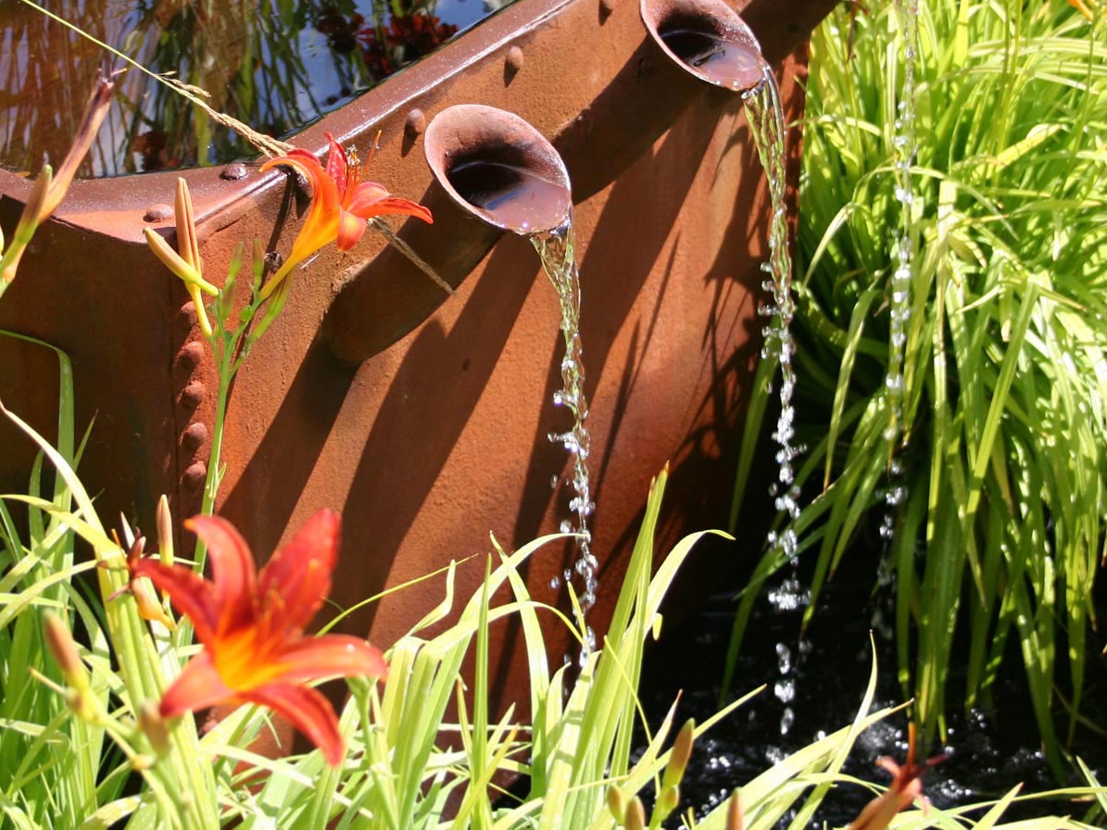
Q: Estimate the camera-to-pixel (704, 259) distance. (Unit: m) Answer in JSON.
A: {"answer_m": 1.93}
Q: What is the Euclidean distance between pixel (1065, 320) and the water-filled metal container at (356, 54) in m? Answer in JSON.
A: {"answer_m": 0.67}
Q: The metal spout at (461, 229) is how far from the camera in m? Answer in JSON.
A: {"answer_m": 1.40}
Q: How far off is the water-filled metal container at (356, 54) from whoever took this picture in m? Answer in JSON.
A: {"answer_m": 1.67}
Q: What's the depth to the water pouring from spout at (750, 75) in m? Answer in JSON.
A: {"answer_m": 1.56}
